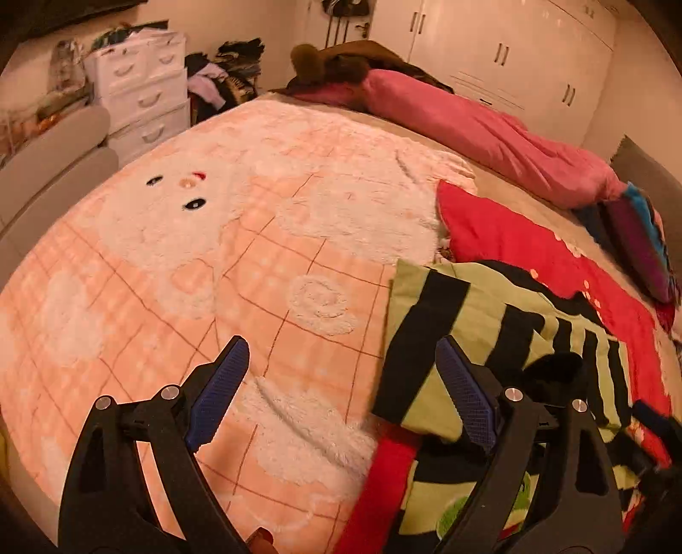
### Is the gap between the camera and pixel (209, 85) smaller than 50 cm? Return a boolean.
false

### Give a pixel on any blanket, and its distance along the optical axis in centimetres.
(213, 273), 25 cm

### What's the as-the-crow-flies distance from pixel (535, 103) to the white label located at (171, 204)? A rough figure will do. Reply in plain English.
I can't answer that: there isn't a white label in the photo.

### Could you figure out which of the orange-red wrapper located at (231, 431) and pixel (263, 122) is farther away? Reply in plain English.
I can't answer that: there isn't an orange-red wrapper in the photo.

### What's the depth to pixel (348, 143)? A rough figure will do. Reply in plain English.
From the viewpoint of this photo, pixel (348, 143) is 53 cm away.

